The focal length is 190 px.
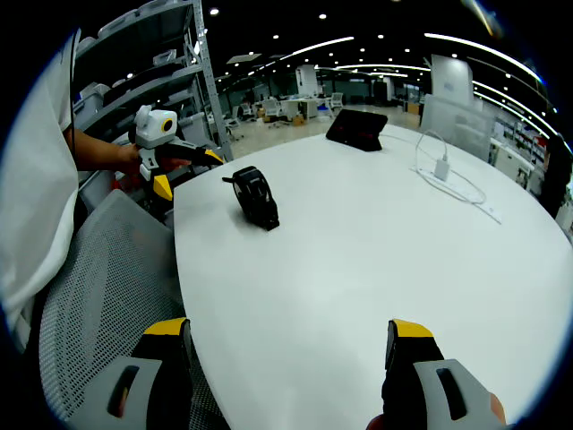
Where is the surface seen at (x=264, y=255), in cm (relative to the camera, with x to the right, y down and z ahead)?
(-3.5, 4.0, 26.4)

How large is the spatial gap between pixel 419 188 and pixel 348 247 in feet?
0.853

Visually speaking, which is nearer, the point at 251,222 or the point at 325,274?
the point at 325,274

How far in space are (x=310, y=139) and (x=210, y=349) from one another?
724 mm

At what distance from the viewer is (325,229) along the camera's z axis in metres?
0.288

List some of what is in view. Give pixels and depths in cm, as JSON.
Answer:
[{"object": "case", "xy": [257, 200], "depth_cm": 28.6}]

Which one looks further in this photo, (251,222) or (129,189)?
(129,189)

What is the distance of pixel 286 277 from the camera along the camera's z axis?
0.232 m

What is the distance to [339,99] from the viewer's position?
401.8cm

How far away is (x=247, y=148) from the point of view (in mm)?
2855

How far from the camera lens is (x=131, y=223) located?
0.241 meters

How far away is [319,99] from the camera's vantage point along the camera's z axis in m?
3.748

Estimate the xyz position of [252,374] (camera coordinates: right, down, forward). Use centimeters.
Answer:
(-3.7, 14.6, 14.3)

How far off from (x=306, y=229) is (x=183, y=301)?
210 mm

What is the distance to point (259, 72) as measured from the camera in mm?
4221

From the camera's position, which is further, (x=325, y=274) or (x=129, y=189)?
(x=129, y=189)

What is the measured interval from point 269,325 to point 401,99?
6519mm

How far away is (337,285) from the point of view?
0.214 meters
